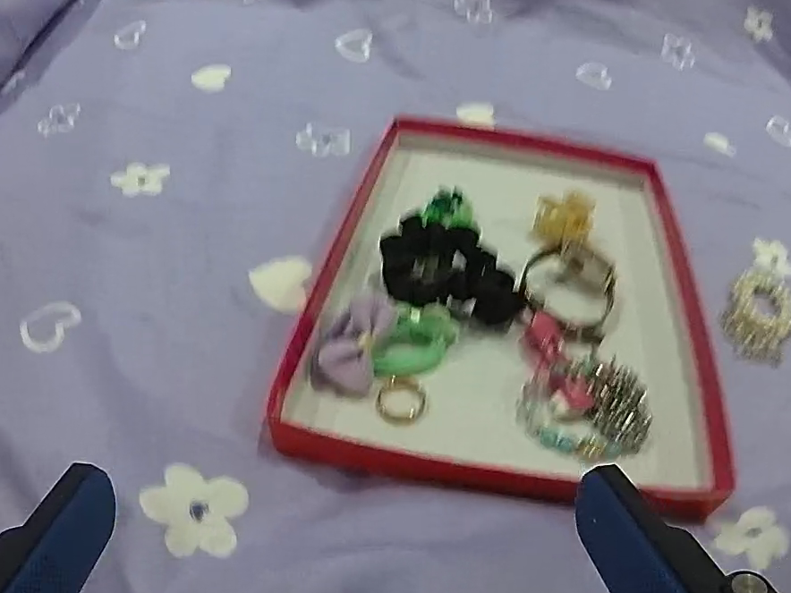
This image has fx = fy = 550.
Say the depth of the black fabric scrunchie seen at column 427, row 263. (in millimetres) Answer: The black fabric scrunchie seen at column 427, row 263 sits about 313 mm away.
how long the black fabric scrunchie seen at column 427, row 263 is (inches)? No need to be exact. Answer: It comes to about 3 in.
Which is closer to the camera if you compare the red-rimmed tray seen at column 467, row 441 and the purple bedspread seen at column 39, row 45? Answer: The red-rimmed tray is closer.
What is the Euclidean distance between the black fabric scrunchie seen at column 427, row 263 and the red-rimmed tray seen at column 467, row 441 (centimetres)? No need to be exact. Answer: About 11 cm.
